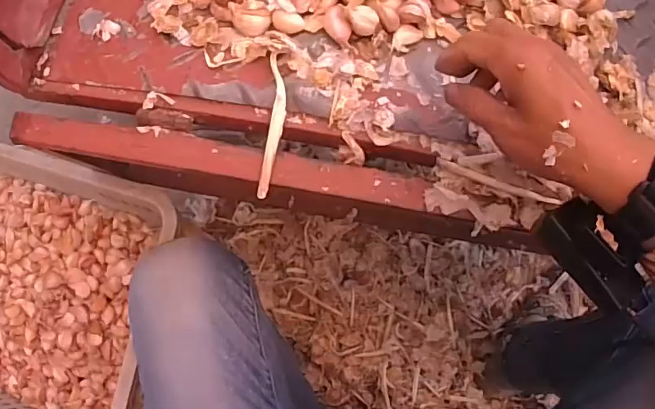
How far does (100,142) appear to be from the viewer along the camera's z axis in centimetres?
35.8

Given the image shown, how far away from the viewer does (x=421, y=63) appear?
1.216 feet

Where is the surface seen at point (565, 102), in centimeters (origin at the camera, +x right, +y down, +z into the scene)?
(12.2, -5.2, 23.3)

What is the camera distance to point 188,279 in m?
0.412

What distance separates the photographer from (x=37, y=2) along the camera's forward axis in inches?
13.95

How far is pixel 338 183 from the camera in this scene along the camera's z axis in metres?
0.358

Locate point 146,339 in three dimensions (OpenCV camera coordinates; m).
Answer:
(-0.156, 0.117, 0.405)

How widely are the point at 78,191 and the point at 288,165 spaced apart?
0.430 meters

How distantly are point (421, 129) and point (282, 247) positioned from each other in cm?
41.7

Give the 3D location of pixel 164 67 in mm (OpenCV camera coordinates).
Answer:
(-129, -110, 376)

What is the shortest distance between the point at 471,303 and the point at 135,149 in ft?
1.595

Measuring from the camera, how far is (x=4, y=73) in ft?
1.120

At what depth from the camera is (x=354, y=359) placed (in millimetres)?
677

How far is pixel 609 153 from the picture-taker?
0.224m

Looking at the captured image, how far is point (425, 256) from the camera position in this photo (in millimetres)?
678
